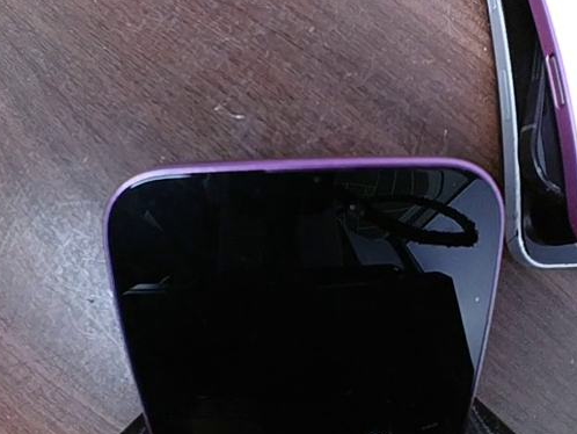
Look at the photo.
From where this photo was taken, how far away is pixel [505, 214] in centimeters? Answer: approx. 10.9 centimetres
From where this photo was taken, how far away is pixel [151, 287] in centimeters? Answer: approx. 7.8 centimetres
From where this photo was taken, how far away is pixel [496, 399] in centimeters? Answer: approx. 11.1 centimetres
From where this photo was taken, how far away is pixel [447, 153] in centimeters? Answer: approx. 11.4 centimetres
